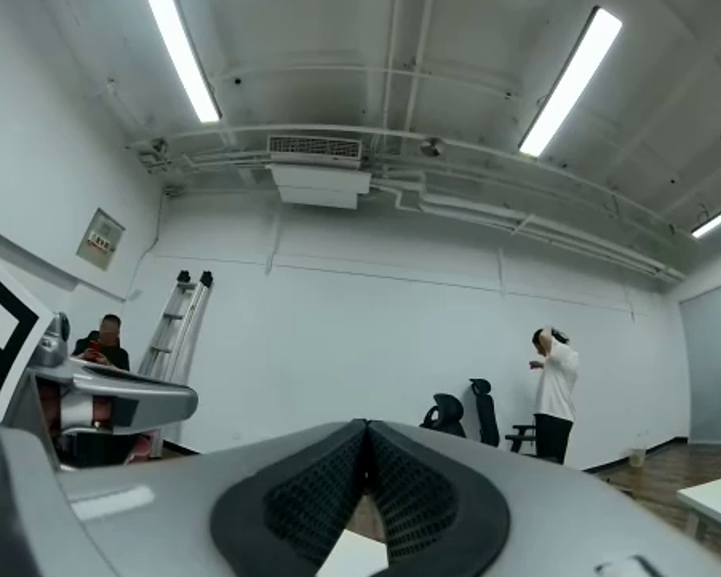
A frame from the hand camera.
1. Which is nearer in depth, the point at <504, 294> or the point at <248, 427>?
point at <248, 427>
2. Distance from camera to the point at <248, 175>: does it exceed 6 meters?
yep
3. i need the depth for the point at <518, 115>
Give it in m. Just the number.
6.95
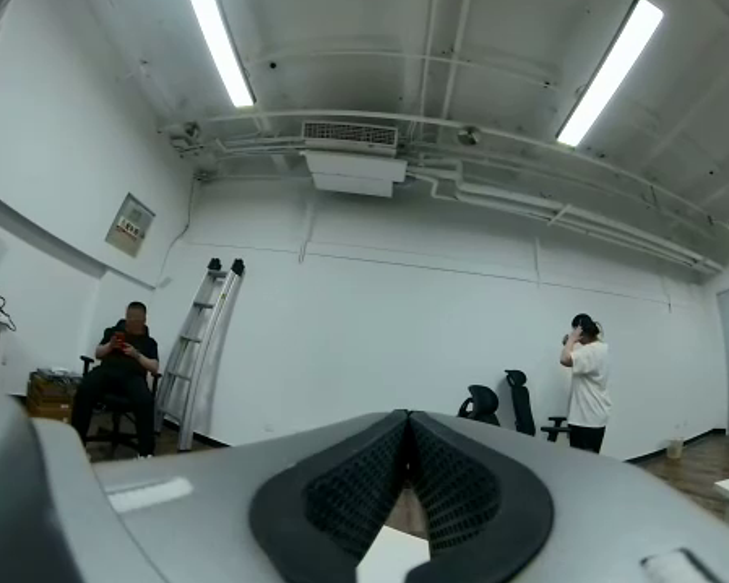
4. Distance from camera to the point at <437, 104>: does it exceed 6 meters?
yep
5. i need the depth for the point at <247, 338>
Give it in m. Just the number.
8.75
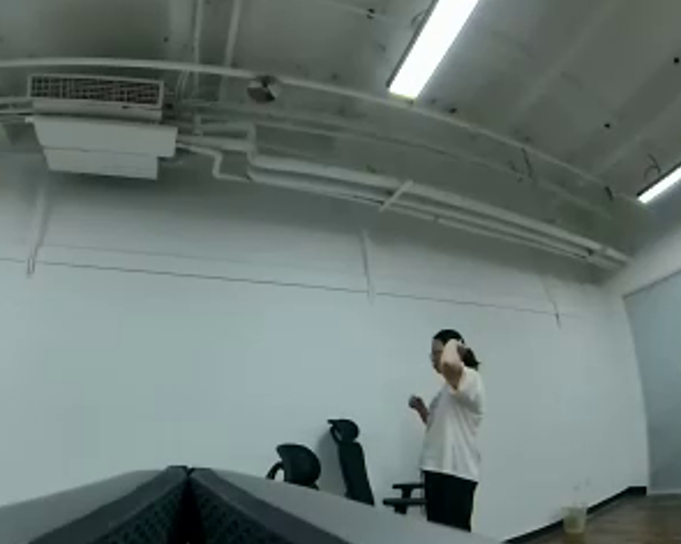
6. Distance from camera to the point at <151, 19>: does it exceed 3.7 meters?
yep
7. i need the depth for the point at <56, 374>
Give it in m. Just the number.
5.84
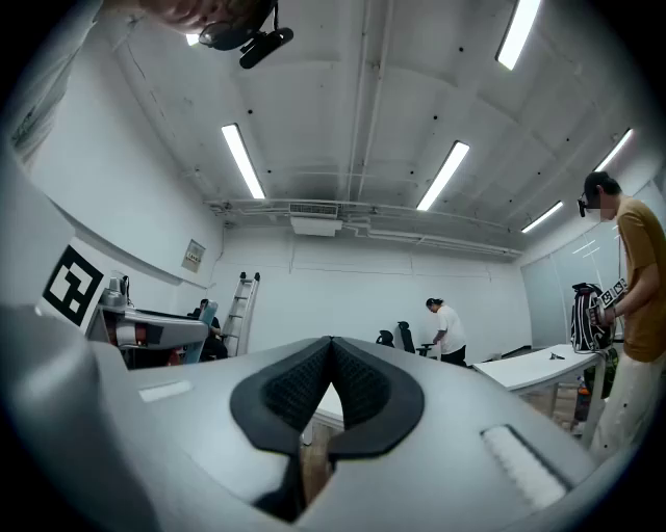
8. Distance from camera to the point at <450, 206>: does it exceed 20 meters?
nope
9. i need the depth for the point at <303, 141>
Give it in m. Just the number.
7.28
